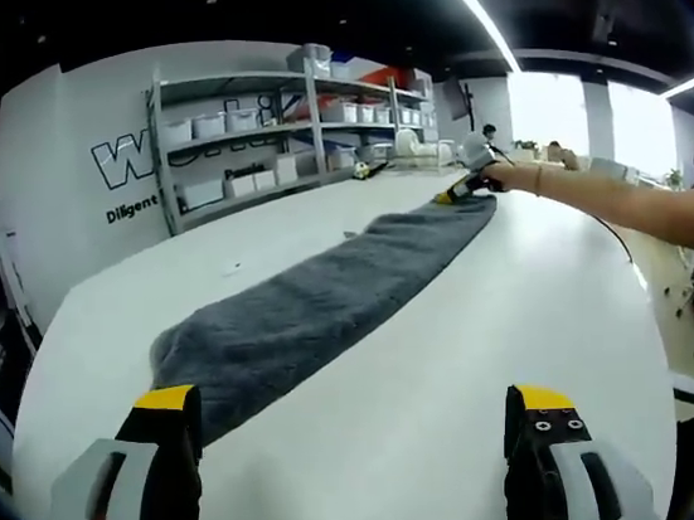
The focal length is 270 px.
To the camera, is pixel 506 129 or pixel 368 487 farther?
pixel 506 129

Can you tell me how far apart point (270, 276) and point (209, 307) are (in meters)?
0.110

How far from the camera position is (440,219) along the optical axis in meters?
0.463

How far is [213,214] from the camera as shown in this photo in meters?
2.384

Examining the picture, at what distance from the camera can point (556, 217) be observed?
0.472 metres

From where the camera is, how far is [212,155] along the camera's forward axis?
7.582 feet

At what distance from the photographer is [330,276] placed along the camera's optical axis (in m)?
0.326

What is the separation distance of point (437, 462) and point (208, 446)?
0.479 feet

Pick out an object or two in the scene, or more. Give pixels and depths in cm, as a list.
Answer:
- long grey towel (309, 319): 24.7 cm
- white table (510, 312): 21.7 cm

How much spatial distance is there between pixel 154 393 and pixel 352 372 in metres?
0.141

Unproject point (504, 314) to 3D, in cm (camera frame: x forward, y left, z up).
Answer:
(21.9, -15.0, -5.0)

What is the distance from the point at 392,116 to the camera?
338.0 centimetres

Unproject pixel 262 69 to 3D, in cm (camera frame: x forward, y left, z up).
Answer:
(248.3, 100.9, 228.5)

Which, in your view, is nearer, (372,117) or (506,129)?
(372,117)

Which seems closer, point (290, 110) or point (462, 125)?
point (290, 110)

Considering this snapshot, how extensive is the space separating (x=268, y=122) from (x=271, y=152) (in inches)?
16.12

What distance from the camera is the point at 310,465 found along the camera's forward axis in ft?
0.389

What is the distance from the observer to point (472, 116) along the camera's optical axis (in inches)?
74.74
